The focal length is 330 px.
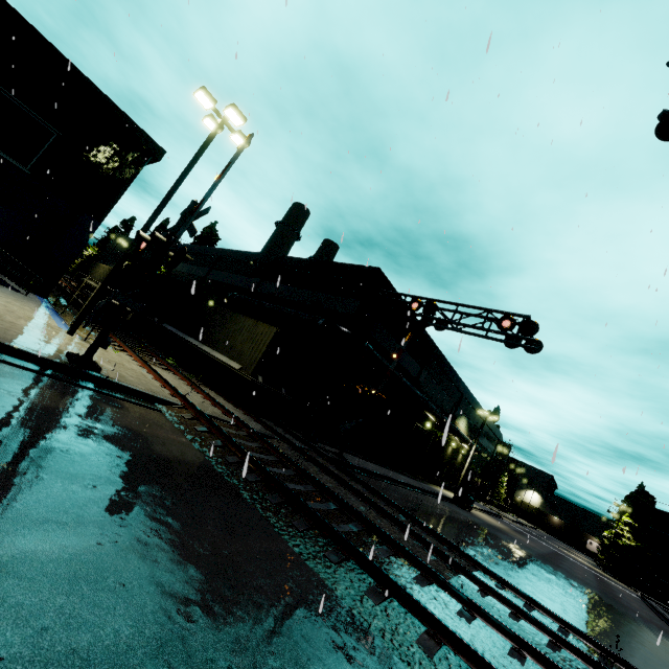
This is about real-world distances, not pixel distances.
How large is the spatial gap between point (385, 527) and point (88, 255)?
82.1 meters

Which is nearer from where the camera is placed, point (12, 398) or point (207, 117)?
point (12, 398)

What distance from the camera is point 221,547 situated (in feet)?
14.3

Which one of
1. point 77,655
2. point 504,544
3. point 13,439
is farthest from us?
point 504,544

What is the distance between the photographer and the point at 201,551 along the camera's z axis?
13.3ft

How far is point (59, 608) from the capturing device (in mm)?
2488

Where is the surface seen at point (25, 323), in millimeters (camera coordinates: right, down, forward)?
(-8780, -312, 9508)

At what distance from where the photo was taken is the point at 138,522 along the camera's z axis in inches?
156

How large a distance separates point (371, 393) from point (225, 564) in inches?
535

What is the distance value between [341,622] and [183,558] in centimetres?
210

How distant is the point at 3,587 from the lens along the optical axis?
243cm

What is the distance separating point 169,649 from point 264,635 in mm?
1021

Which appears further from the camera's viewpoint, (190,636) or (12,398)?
(12,398)

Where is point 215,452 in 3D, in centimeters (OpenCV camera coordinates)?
(-273, 271, 770)

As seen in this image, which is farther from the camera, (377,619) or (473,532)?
(473,532)

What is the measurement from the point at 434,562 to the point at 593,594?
63.0 ft

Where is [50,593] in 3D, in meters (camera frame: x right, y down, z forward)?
(-2.18, 1.99, 2.57)

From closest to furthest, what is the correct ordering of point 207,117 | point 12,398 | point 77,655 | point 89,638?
point 77,655 < point 89,638 < point 12,398 < point 207,117

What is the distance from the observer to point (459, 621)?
5570mm

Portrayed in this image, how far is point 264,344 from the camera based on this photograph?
16.2 meters

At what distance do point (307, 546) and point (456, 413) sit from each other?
111 feet

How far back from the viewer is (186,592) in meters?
3.30

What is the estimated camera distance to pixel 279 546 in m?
5.22
